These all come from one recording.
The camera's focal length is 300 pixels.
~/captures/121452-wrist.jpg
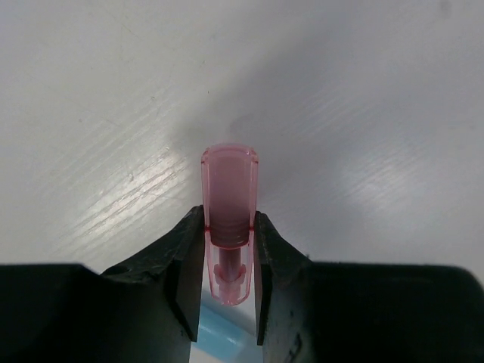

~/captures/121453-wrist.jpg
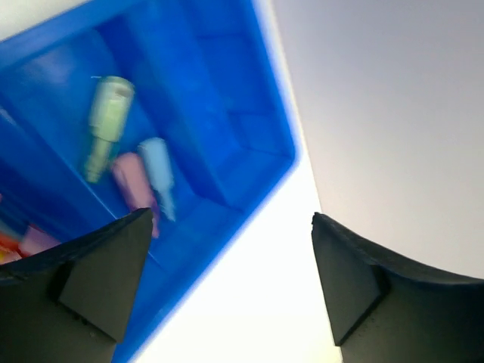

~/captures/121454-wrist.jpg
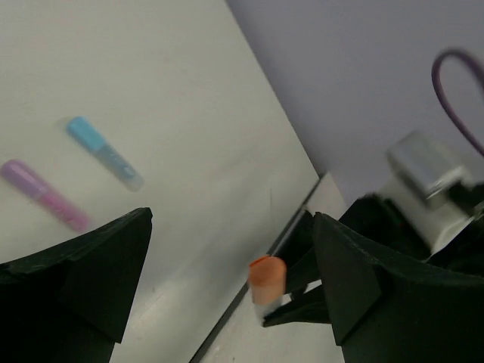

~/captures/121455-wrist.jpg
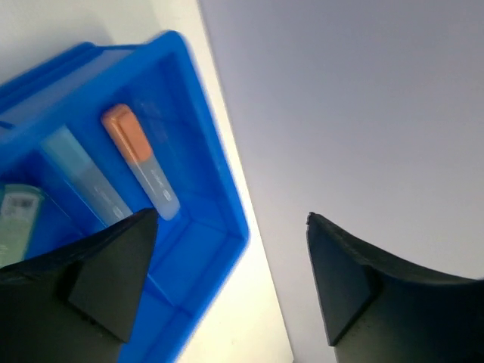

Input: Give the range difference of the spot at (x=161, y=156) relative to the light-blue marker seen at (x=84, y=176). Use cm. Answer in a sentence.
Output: It's 5.3 cm deeper.
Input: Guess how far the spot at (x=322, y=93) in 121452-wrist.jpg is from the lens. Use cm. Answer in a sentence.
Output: It's about 15.9 cm away.
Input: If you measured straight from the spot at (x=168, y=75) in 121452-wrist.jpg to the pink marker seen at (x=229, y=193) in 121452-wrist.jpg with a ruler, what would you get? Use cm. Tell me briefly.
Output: Just about 7.1 cm.
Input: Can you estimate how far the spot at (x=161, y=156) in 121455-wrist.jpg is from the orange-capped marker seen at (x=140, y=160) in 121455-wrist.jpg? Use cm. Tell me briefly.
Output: Best guess: 1.9 cm.
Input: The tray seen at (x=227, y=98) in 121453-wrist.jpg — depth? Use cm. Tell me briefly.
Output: 30.4 cm.
